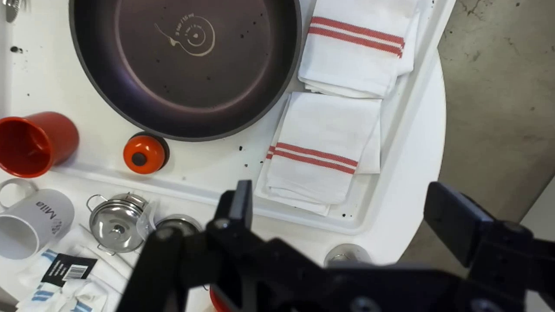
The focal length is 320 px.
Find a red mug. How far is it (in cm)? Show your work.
Position in the image: (54, 138)
Edges: (39, 112), (39, 176)
Size in the image = 176 - 112 = 64 px
Actual size ~ 9.7 cm
Depth = focal length * actual size / size in the image = 320 * 9.7 / 64 = 48.5 cm
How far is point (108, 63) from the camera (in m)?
0.475
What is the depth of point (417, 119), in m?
0.525
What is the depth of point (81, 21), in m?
0.447
